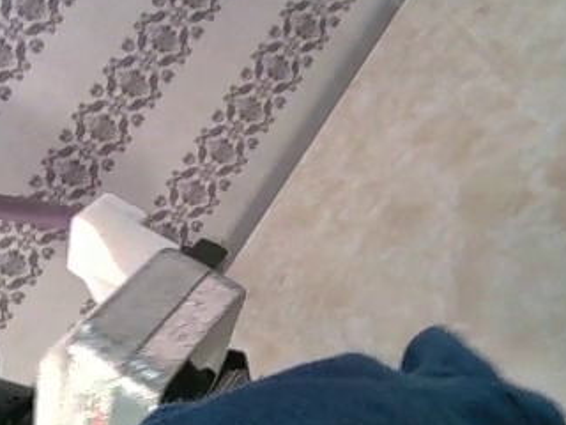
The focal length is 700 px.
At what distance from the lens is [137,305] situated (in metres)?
0.152

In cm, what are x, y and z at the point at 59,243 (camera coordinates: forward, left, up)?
(75.3, 24.9, -3.4)

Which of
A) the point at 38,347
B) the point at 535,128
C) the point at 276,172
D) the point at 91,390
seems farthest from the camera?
the point at 276,172

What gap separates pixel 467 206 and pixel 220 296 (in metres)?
0.443

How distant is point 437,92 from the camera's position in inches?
27.24

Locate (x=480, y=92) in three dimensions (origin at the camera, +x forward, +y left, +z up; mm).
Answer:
(644, -172, 105)

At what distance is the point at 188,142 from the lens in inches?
31.62

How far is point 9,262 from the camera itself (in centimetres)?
73.0

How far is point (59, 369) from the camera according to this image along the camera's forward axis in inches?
6.07

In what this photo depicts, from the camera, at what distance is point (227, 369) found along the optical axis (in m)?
0.223

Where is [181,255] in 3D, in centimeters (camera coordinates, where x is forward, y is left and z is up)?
(16.7, 2.5, -1.1)

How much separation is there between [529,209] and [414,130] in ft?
0.606

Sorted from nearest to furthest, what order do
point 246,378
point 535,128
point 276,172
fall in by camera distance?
point 246,378 < point 535,128 < point 276,172

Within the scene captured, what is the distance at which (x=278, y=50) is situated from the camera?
0.835 meters

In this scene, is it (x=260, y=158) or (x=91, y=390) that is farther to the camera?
(x=260, y=158)

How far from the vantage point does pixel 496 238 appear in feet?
1.756

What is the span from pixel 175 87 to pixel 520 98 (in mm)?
366

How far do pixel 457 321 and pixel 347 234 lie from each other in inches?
7.00

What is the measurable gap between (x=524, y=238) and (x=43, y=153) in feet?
1.583

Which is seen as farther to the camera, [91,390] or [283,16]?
[283,16]

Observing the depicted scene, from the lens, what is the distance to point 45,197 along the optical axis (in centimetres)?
73.6

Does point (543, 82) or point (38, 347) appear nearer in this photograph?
point (543, 82)

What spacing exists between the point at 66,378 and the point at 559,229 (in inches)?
16.45
